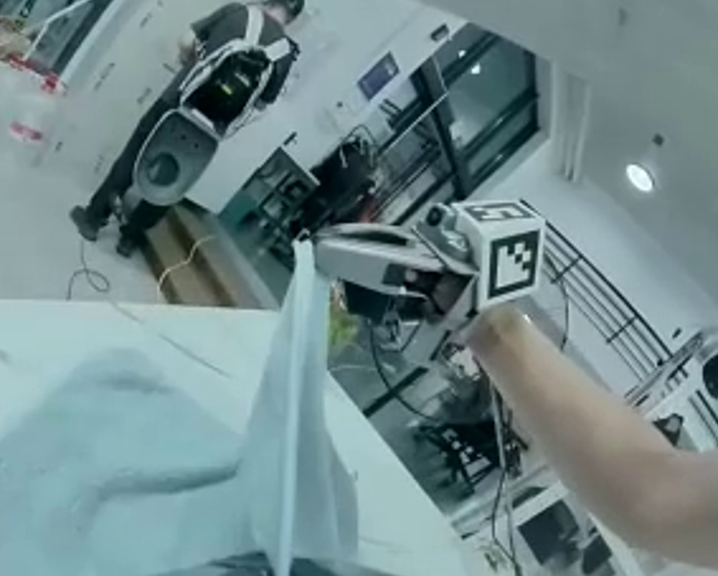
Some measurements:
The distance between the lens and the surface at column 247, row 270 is 2738 millimeters.
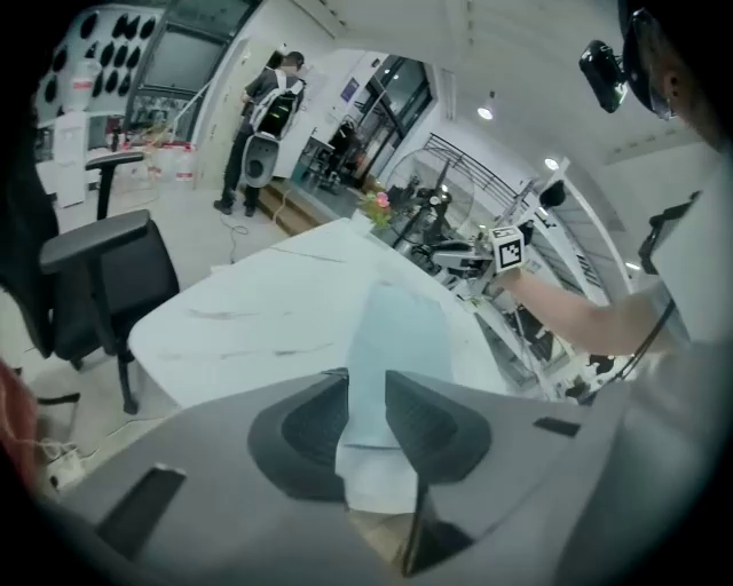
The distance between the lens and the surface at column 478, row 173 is 4822 millimeters.
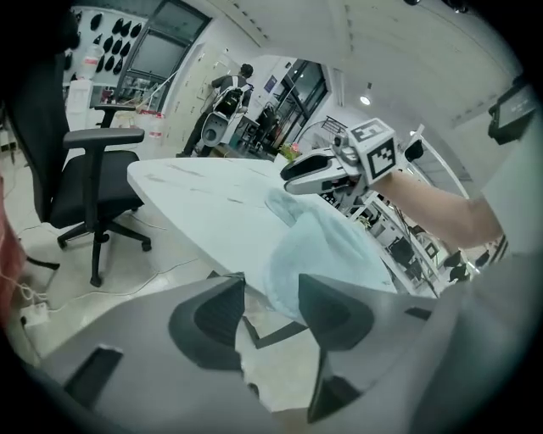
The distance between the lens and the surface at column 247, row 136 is 3348 millimeters.
